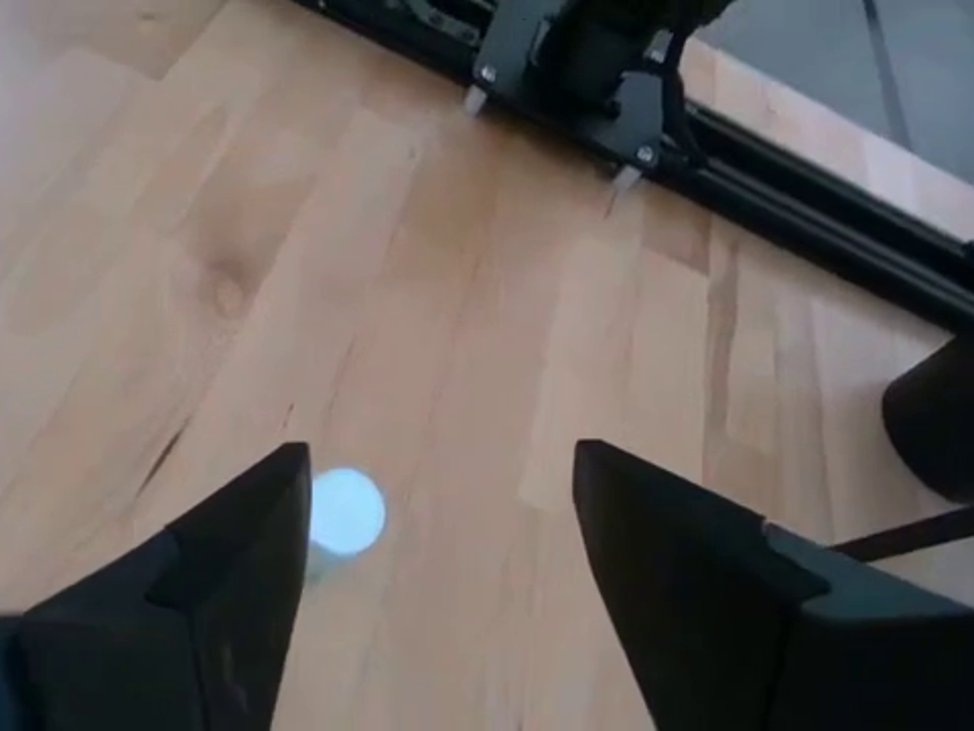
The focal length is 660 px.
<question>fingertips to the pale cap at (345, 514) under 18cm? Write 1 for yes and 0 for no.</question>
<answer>1</answer>
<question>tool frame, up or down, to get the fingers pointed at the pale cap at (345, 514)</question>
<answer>down</answer>
